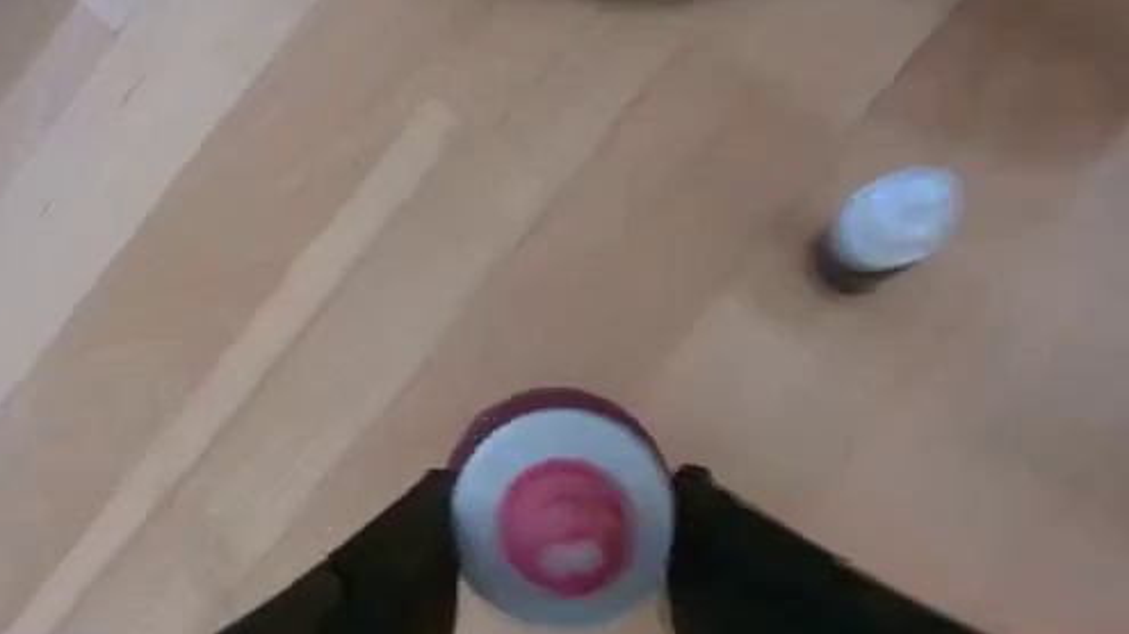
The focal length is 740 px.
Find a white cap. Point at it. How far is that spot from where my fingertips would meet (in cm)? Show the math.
Where the fingertips would meet: pixel (549, 490), depth ~ 11.0 cm
White cap: pixel (897, 220), depth ~ 13.9 cm
Forward = object depth - fingertip depth = 13.9 - 11.0 = 2.9 cm
Right of the fingertips ~ 6.9 cm
Down from the fingertips ~ -4.6 cm
Total distance = sqrt(forward**2 + right**2 + down**2) = sqrt(2.9**2 + 6.9**2 + (-4.6)**2) = 8.8 cm
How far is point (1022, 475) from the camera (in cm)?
16.8
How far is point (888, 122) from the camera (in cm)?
18.2
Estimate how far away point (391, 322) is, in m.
0.203
